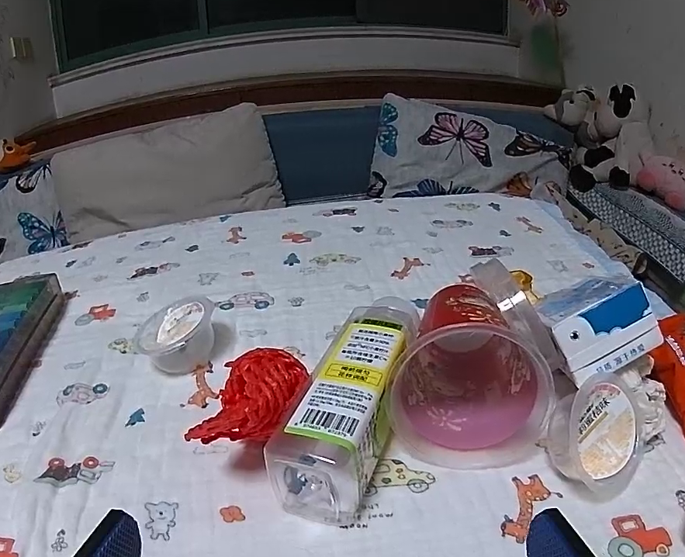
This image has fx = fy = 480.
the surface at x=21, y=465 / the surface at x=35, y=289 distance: 8.2 in.
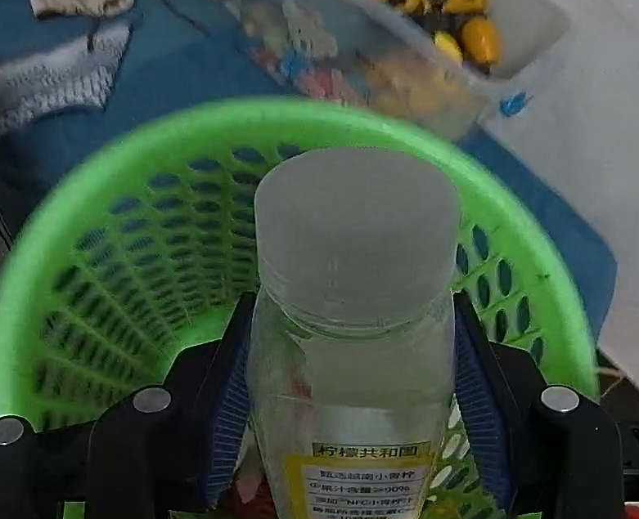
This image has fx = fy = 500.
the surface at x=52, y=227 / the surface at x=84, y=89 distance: 19.4 in.
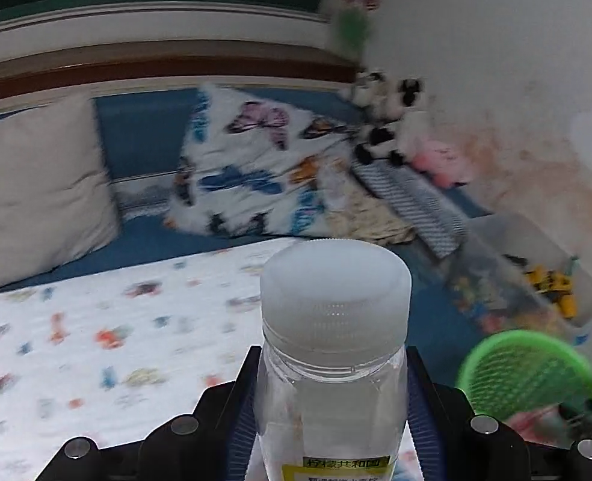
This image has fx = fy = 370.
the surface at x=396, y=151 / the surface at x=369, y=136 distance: 5.7 in.
